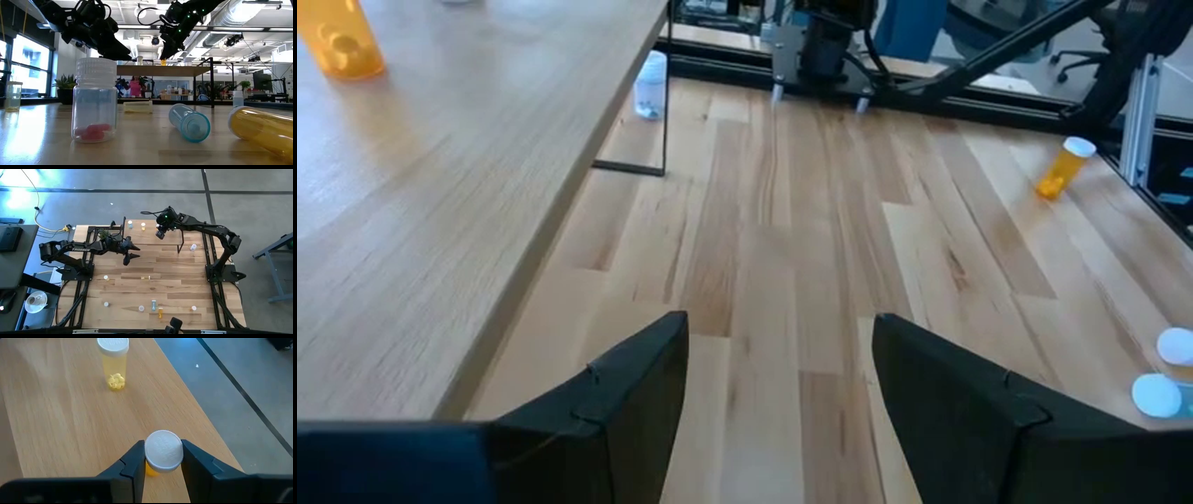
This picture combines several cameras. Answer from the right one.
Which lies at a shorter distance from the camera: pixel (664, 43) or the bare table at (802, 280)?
bare table at (802, 280)
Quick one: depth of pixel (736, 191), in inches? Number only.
16.1
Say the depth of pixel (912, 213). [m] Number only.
0.420
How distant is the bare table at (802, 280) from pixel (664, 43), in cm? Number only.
39.9
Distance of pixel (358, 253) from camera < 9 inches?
Yes.
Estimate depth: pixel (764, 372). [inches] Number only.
11.0
